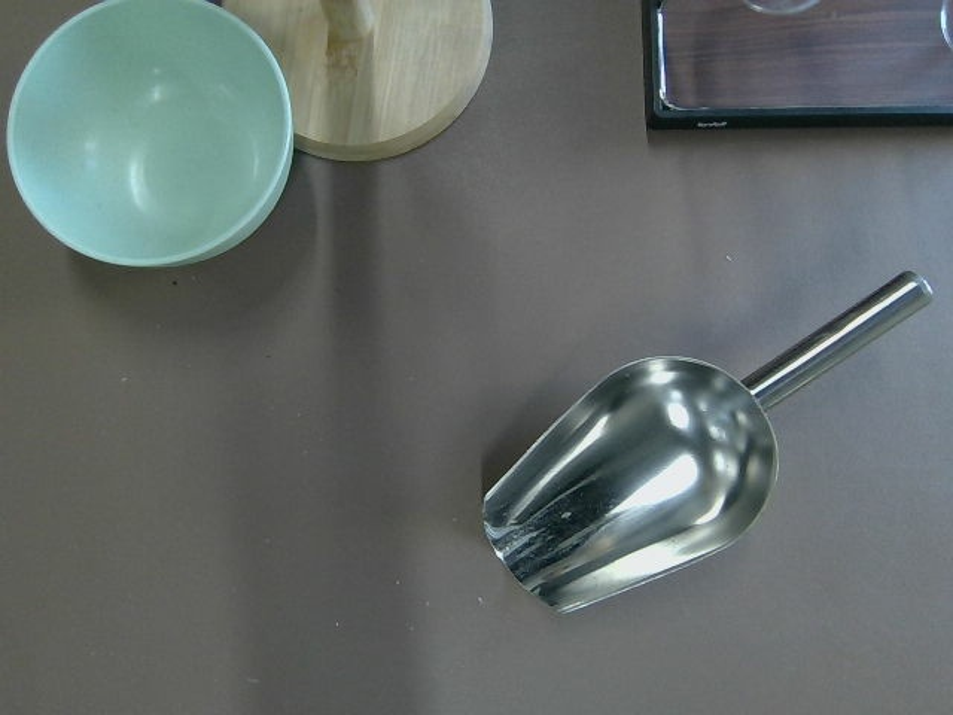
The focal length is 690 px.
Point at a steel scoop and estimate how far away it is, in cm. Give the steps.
Location: (646, 480)
Opposite edges: (684, 357), (756, 518)
Size in pixels = sqrt((756 - 684)**2 + (518 - 357)**2) = 176 px
True size ~ 8.2 cm
Depth = focal length * true size / size in pixels = 690 * 8.2 / 176 = 32.1 cm
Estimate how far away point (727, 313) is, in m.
0.37
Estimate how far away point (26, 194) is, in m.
0.32
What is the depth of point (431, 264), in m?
0.37
